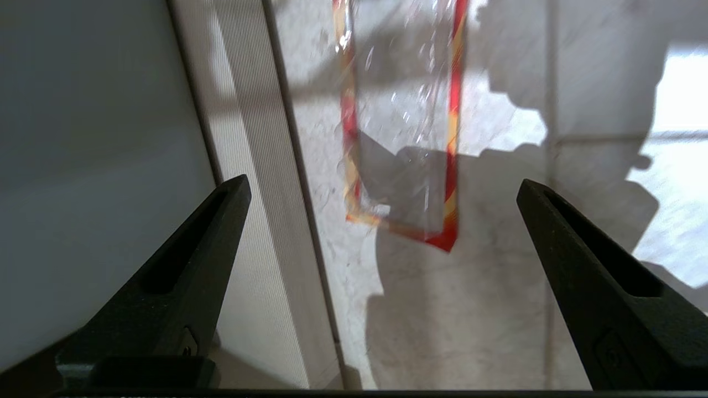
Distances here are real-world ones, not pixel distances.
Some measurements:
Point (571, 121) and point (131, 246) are 203 mm apart.
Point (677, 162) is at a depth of 122 mm.
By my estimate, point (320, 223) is 229 mm from the camera.
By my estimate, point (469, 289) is 182 mm from the camera.
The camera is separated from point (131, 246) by 175 mm.
